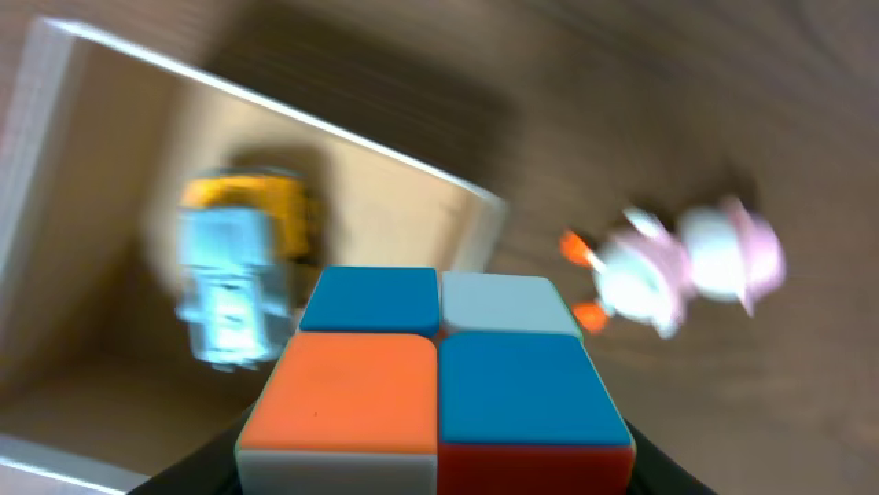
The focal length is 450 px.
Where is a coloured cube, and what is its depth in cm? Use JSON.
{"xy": [536, 439], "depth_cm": 5.3}
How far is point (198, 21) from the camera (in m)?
0.262
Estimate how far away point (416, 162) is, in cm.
28.2
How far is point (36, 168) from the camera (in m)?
0.176
